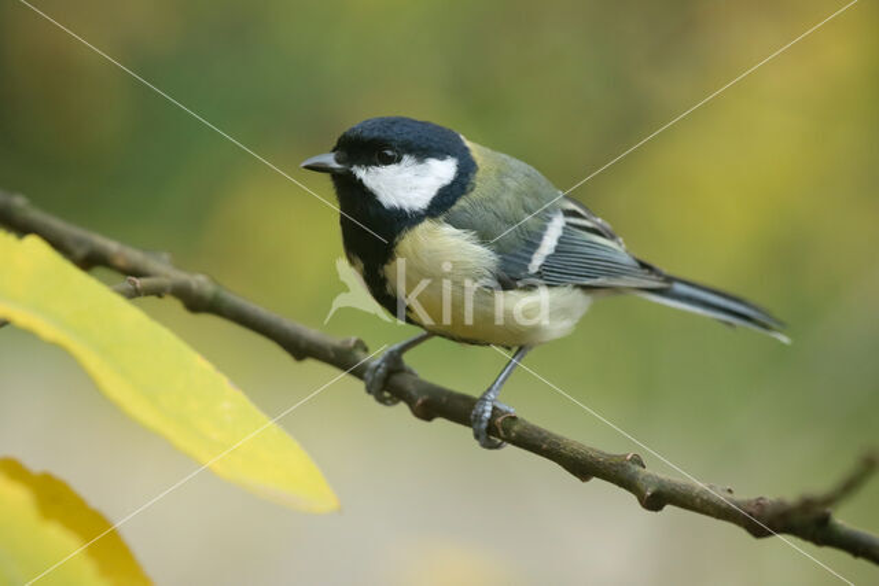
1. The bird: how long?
It's about 13.0 cm long.
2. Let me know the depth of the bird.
That's 34.6 cm.
